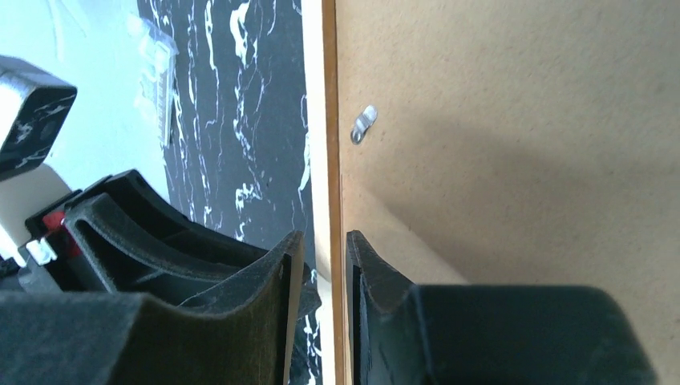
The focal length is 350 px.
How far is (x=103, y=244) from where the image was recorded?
0.141 metres

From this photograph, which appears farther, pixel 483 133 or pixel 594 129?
pixel 483 133

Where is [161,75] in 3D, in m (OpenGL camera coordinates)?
(-0.193, 0.130, -0.372)

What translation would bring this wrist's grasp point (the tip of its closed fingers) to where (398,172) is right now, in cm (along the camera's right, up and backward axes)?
(3.4, 2.8, -0.7)

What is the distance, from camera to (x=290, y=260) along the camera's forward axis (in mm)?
113

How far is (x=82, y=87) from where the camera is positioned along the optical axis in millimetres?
435

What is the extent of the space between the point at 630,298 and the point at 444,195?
0.217ft

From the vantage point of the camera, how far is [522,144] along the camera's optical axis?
0.368ft

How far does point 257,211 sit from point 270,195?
36 millimetres

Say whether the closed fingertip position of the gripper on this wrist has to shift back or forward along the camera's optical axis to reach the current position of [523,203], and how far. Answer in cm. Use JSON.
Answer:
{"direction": "back", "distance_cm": 3.2}

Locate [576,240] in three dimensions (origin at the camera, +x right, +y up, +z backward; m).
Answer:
(0.073, -0.014, -0.107)

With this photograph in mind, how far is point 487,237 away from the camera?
13.1 centimetres

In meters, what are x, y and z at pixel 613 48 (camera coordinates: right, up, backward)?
(0.071, 0.038, -0.089)

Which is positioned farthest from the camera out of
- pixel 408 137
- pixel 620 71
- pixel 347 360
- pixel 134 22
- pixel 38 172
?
pixel 134 22

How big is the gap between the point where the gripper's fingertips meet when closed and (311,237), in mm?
101

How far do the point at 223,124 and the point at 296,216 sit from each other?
122 mm

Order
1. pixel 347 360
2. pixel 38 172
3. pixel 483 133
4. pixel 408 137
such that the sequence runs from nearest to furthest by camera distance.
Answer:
pixel 483 133 → pixel 408 137 → pixel 38 172 → pixel 347 360

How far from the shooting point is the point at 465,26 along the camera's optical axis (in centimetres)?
11.6

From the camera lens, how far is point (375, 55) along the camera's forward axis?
0.148m

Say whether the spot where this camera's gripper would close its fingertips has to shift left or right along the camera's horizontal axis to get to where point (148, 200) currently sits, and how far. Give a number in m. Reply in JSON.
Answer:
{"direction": "left", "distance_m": 0.093}

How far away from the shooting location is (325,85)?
0.168 m

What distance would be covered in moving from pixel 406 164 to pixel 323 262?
3.53 inches

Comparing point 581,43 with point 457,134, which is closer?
point 581,43

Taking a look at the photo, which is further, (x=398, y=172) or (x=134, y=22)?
(x=134, y=22)

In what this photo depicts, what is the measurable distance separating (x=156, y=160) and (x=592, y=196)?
565mm

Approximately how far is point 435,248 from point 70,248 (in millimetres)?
155

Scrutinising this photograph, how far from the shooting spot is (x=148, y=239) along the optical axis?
0.153m
